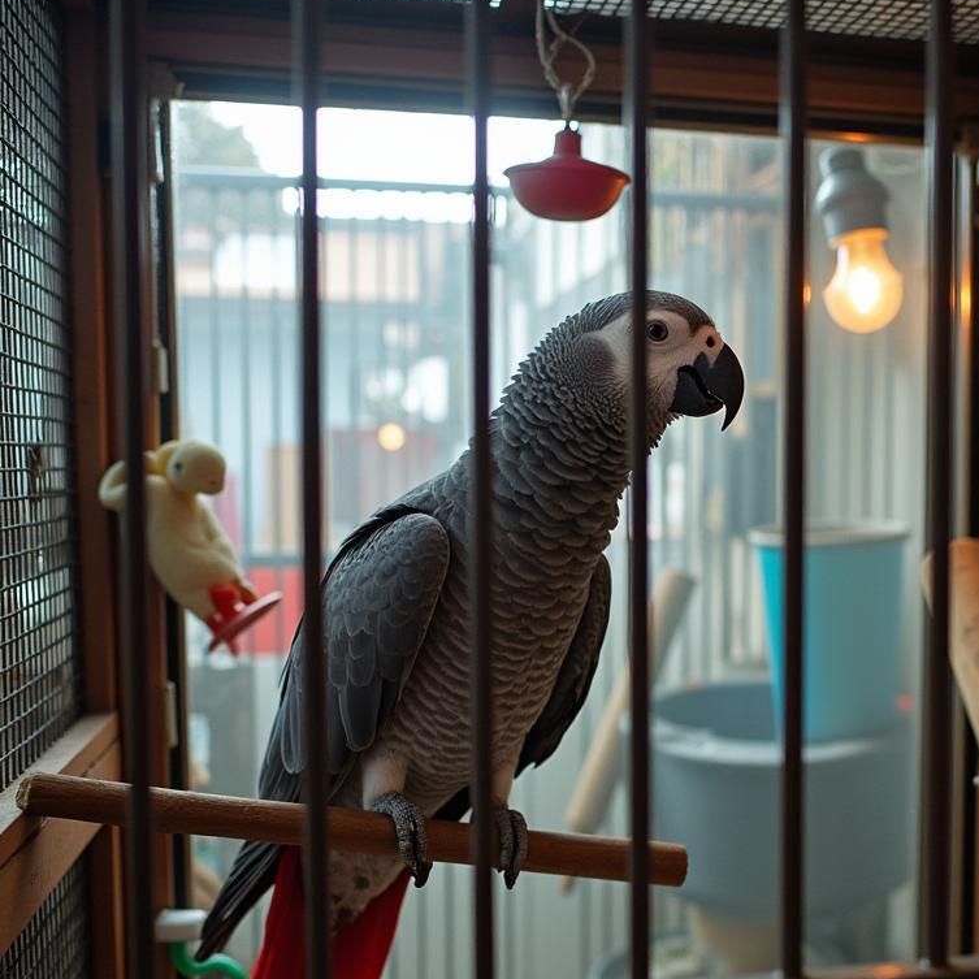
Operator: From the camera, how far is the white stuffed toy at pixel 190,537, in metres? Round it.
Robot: 0.82
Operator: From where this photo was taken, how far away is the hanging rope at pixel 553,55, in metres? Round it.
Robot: 0.83
